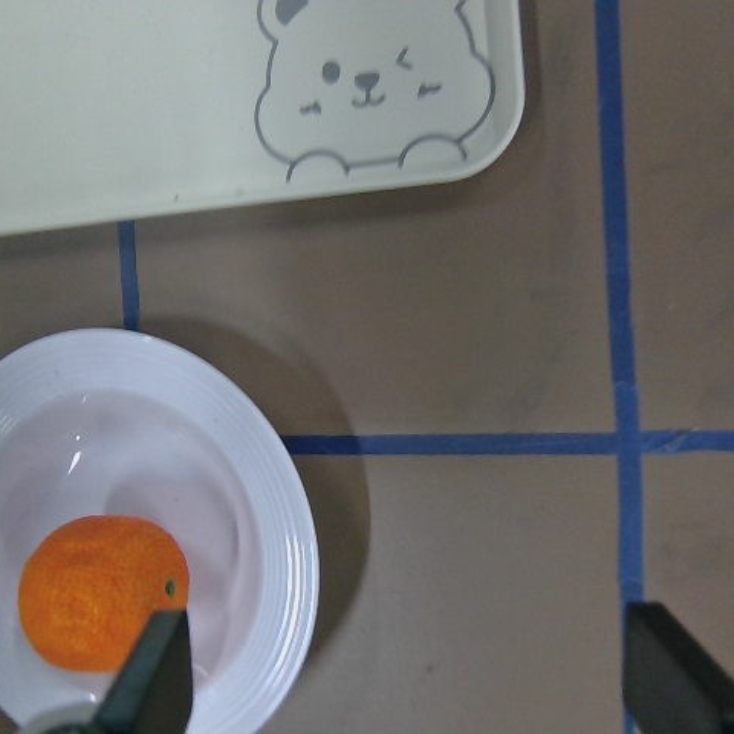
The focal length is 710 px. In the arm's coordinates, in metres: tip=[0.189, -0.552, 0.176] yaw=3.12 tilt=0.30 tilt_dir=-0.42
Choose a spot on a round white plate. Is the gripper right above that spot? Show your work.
Round white plate: pixel (97, 421)
Spot straight below the gripper: (485, 490)
Gap right in the image ≈ -0.196 m
Gap up in the image ≈ 0.034 m
Image right, in the arm's axes = (cos(yaw), sin(yaw)) = (cos(3.12), sin(3.12)) = (-1.000, 0.022)
Image up, in the arm's axes = (-sin(yaw), cos(yaw)) = (-0.022, -1.000)
Move = gap right × image right + gap up × image up = -0.196 × (-1.000, 0.022) + 0.034 × (-0.022, -1.000) = (0.195, -0.038) m
New position = tip + move = (0.189, -0.552) + (0.195, -0.038) = (0.384, -0.590) m
Length of the move = √(0.195² + (-0.038)²) = 0.199 m
Lined up (within 0.02 m)? 0.199 ≥ 0.02, so no
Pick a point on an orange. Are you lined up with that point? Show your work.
Orange: pixel (104, 572)
Spot straight below the gripper: (485, 490)
Gap right in the image ≈ -0.163 m
Gap up in the image ≈ -0.031 m
Image right, in the arm's axes = (cos(yaw), sin(yaw)) = (cos(3.12), sin(3.12)) = (-1.000, 0.022)
Image up, in the arm's axes = (-sin(yaw), cos(yaw)) = (-0.022, -1.000)
Move = gap right × image right + gap up × image up = -0.163 × (-1.000, 0.022) + (-0.031) × (-0.022, -1.000) = (0.164, 0.027) m
New position = tip + move = (0.189, -0.552) + (0.164, 0.027) = (0.353, -0.525) m
Length of the move = √(0.164² + 0.027²) = 0.166 m
Lined up (within 0.02 m)? 0.166 ≥ 0.02, so no
